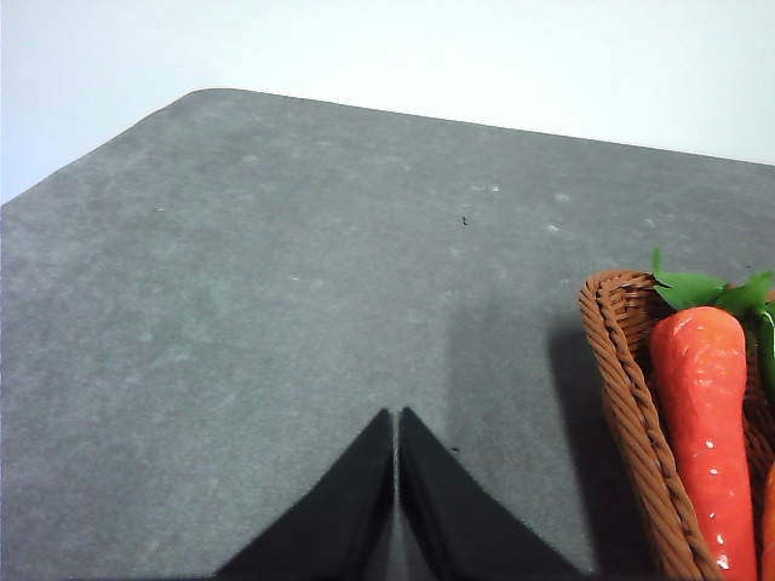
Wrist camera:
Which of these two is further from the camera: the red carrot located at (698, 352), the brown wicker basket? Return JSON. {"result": "brown wicker basket"}
